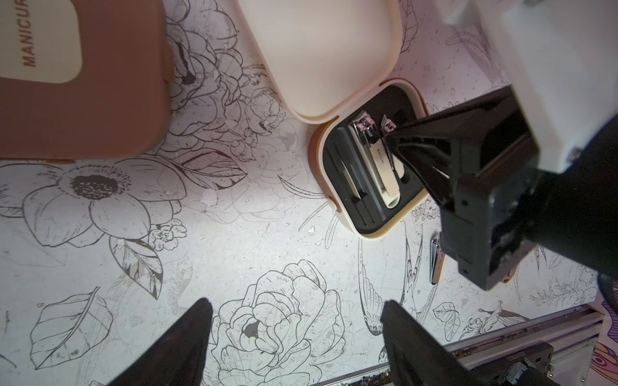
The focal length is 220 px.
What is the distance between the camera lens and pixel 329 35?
169 millimetres

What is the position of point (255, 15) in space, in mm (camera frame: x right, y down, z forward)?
(-30, -114, 150)

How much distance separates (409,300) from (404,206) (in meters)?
0.11

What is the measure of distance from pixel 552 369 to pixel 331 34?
1.955 feet

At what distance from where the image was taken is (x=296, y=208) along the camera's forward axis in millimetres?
184

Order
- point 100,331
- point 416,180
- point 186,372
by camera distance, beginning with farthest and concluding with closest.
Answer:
1. point 416,180
2. point 100,331
3. point 186,372

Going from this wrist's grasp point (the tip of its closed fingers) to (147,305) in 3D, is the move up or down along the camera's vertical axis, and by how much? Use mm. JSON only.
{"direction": "down", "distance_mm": 28}

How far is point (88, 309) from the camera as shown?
0.15 meters

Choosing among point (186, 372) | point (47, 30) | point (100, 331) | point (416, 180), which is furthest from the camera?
point (416, 180)

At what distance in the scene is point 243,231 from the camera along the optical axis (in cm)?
17.2

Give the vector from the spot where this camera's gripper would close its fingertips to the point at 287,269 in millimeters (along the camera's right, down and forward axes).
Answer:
(-10, 14, 94)

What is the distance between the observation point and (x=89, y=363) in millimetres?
151

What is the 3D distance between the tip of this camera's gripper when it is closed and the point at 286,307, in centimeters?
11.2

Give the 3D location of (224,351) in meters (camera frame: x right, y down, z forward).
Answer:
(-0.062, 0.127, 0.182)

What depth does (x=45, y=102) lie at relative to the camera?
0.10 meters

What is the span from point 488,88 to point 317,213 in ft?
0.75

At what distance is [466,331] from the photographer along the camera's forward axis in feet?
0.97

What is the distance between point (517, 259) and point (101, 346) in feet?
0.85

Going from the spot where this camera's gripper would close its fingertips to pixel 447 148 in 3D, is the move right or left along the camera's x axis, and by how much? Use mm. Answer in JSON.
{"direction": "right", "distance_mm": 81}

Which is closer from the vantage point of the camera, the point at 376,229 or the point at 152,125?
the point at 152,125

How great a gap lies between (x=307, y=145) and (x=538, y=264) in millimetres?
413

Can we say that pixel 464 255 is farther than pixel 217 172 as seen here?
No

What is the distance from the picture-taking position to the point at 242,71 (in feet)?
0.50

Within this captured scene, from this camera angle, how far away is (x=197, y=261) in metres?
0.16

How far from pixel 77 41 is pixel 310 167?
14.8cm

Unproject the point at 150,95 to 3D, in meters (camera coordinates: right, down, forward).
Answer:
(-0.082, -0.049, 0.120)

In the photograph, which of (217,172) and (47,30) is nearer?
(47,30)
